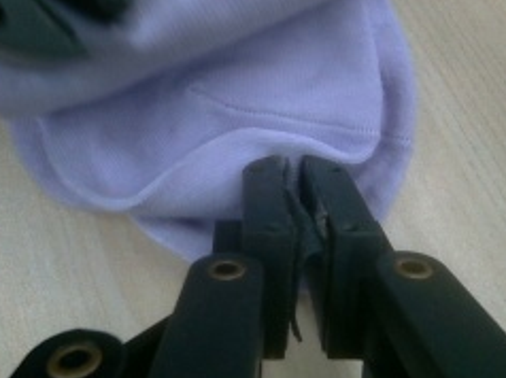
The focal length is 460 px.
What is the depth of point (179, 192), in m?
0.096
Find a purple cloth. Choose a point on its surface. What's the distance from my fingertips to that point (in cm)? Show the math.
Where the fingertips would meet: pixel (284, 190), depth ≈ 11.2 cm
Purple cloth: pixel (277, 90), depth ≈ 10.0 cm
Forward = object depth - fingertip depth = 10.0 - 11.2 = -1.2 cm
Right of the fingertips ≈ -0.2 cm
Down from the fingertips ≈ -2.2 cm
Total distance = √(forward² + right² + down²) = √((-1.2)² + (-0.2)² + (-2.2)²) = 2.5 cm
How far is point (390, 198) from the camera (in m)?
0.109
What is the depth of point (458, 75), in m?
0.123
